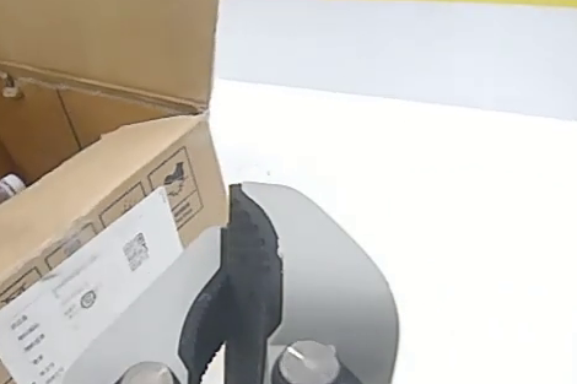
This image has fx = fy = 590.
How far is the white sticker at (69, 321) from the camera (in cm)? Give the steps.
Physical span ≈ 12.2 cm
Edges: (8, 369), (180, 237)
Span in pixels = √((180 − 8)² + (369 − 237)²) = 217 px
Distance from the camera = focal length × physical span ÷ span in pixels = 590 × 12.2 ÷ 217 = 33.2 cm
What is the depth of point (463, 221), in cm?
47.2
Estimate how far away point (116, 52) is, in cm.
40.2
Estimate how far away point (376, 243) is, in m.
0.474
